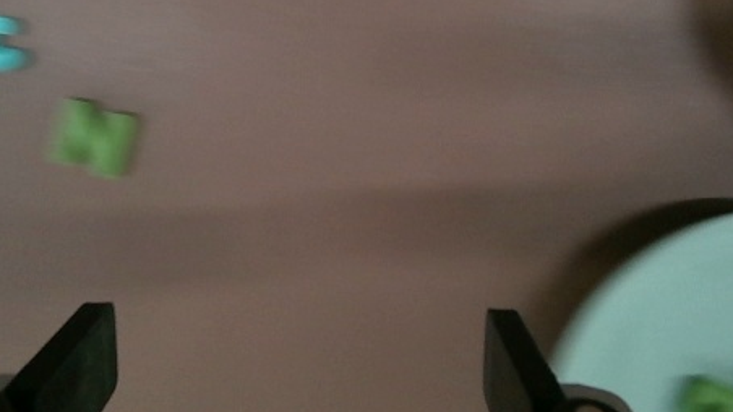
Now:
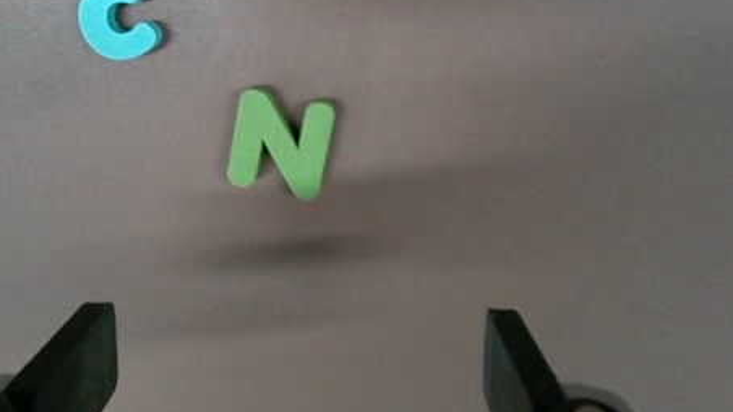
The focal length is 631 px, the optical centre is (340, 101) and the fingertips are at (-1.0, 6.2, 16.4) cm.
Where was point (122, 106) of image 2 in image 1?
out of view
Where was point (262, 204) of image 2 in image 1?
[79, 177]
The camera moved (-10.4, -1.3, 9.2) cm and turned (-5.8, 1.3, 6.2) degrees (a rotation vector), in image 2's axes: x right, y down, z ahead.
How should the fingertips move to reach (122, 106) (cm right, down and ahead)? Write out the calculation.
Match in image 1: out of view, so can't triangulate
Depth by eye ≈ 20.2 cm
Right of the camera = (x - centre x) × depth / focal length = (122 - 340) × 20.2 / 631 = -7.0 cm
Down from the camera = (y - centre y) × depth / focal length = (106 - 101) × 20.2 / 631 = 0.2 cm
From the fingertips = (right, down, depth) - fingertips = (-7.0, 0.2, 20.2) - (-1.0, 6.2, 16.4) = (-6.0, -6.0, 3.8) cm
Would closing now pinch that exact spot? no
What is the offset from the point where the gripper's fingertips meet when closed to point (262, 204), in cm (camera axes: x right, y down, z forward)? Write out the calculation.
Match in image 1: (79, 177)
Lens distortion: small
Without the rotation = (79, 177) rotated by (5.8, -1.3, -6.2) degrees = (71, 142)
Shift in x = 71 - 262 = -191 px
Pixels from centre = 71 - 340 = -269 px
Depth = (focal length × move right - pixels from centre × move ahead) / shift = (631 × (-10.4) - (-269) × 9.2) / (-191) = (-6562.4 - (-2474.8)) / (-191) = -4087.6 / (-191) = 21.4 cm
Right of the camera = (x - centre x) × depth / focal length = (262 - 340) × 21.4 / 631 = -2.6 cm
Down from the camera = (y - centre y) × depth / focal length = (204 - 101) × 21.4 / 631 = 3.5 cm
From the fingertips = (right, down, depth) - fingertips = (-2.6, 3.5, 21.4) - (-1.0, 6.2, 16.4) = (-1.6, -2.7, 5.0) cm
Would closing now pinch that exact spot? no
